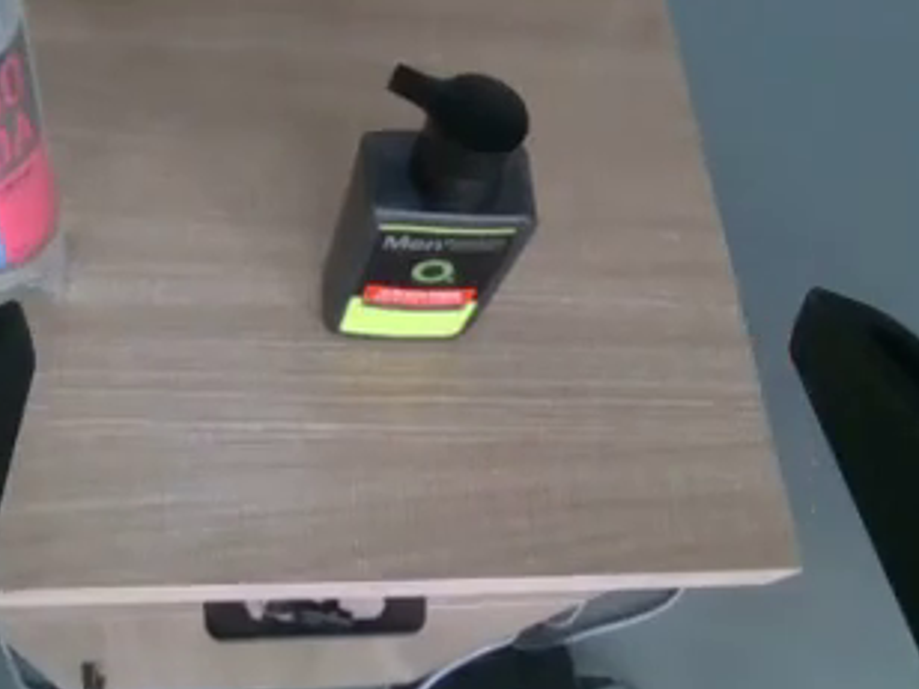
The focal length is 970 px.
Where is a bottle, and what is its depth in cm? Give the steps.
Location: (437, 222)
Edges: (351, 186), (525, 238)
Apparent size = √((525 - 351)² + (238 - 186)²) = 182 px
True size ≈ 6.9 cm
Distance = focal length × true size / apparent size = 970 × 6.9 / 182 = 36.8 cm
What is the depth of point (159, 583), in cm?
38.0
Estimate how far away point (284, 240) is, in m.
0.45
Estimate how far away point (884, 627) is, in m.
1.16
